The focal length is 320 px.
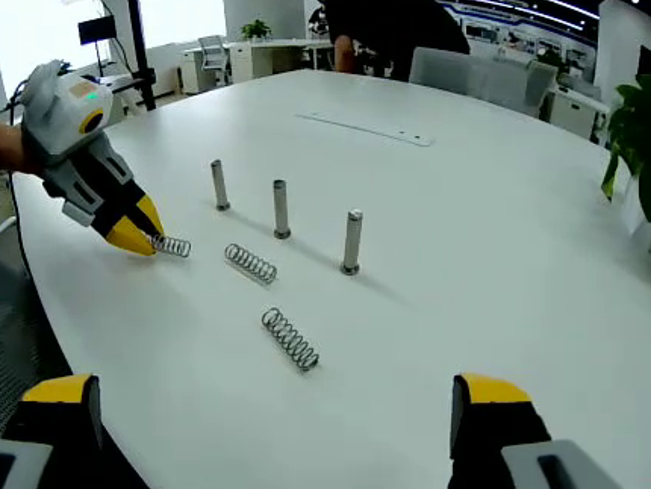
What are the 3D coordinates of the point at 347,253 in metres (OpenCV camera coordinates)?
(0.018, 0.008, 0.266)

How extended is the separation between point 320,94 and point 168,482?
891 millimetres

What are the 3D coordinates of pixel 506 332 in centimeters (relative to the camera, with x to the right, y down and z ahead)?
(14.9, 7.1, 22.3)

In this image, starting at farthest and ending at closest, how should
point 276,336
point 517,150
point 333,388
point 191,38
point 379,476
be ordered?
point 191,38, point 517,150, point 276,336, point 333,388, point 379,476

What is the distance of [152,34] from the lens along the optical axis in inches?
134.00

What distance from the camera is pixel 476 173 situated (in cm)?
44.9

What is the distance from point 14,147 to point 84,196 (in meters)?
0.089

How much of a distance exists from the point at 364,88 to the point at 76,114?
893mm

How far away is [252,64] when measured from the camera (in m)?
3.358

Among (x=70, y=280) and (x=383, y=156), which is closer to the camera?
(x=70, y=280)

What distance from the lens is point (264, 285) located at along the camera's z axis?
260 mm

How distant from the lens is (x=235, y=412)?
17.2 centimetres

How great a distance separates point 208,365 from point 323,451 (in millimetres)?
96

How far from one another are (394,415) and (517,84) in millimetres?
1103

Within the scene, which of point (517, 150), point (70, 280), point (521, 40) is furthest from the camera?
point (521, 40)

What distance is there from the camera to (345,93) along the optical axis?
83.9 centimetres

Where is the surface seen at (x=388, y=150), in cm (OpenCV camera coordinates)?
(10.5, -15.0, 49.7)

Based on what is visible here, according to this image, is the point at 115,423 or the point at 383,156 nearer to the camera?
the point at 115,423

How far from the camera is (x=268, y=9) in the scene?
465.8 cm

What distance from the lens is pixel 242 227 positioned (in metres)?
0.322

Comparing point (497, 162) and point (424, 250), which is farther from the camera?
point (497, 162)

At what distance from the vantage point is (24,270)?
246 millimetres

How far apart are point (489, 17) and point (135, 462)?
24.210 feet
